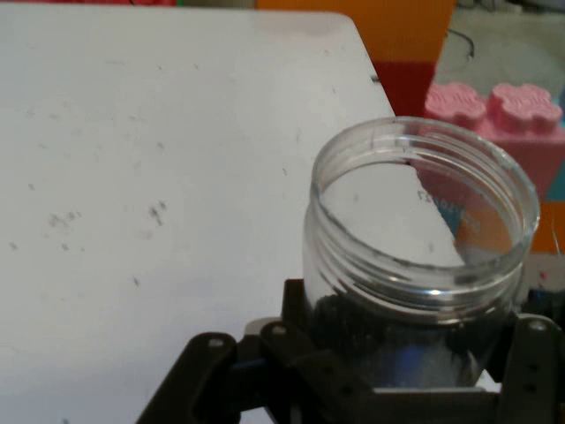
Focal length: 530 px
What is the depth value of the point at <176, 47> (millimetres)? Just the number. 654
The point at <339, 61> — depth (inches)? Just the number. 25.7
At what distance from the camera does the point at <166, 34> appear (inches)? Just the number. 26.6
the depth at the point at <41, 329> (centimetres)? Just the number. 34.3
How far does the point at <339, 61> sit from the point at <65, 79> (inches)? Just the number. 12.3
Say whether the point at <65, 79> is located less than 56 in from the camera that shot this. Yep
